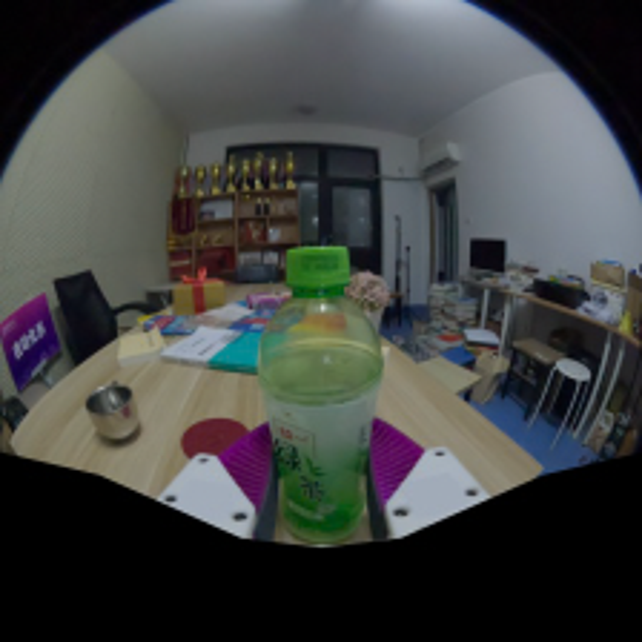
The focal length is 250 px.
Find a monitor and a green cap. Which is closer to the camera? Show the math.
Monitor: pixel (491, 256), depth ~ 203.1 cm
Green cap: pixel (319, 270), depth ~ 9.6 cm
Compare the depths: 9.6 < 203.1
Closer to the camera: green cap
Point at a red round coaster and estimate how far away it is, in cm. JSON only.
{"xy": [216, 439], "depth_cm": 25.0}
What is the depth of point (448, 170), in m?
2.631
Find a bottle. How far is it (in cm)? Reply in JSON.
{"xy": [322, 402], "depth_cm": 8.7}
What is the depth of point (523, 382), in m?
1.608
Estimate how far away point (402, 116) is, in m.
2.557
